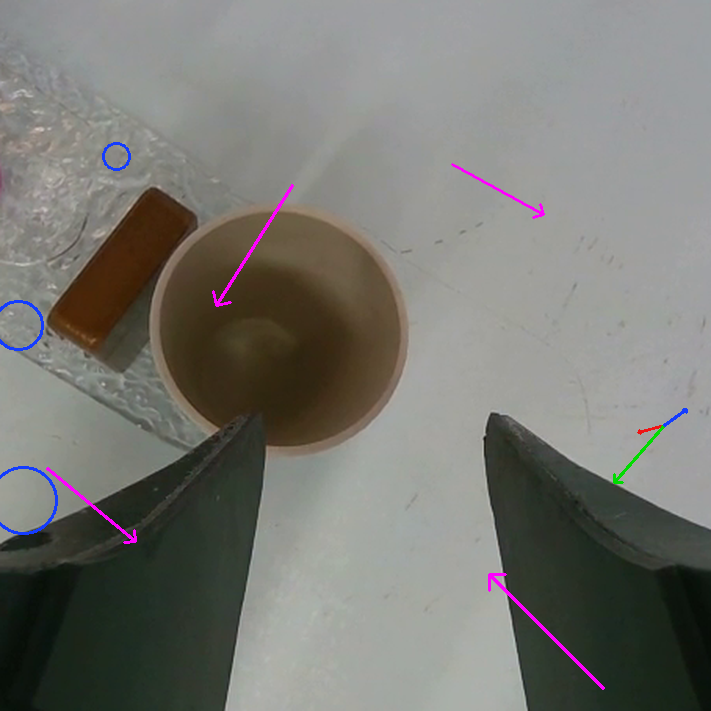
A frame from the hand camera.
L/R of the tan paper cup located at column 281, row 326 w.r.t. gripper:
Left.
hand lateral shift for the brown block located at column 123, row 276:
0.085m to the left.
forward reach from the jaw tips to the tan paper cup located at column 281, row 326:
0.110m.
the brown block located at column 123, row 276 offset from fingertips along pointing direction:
0.070m.
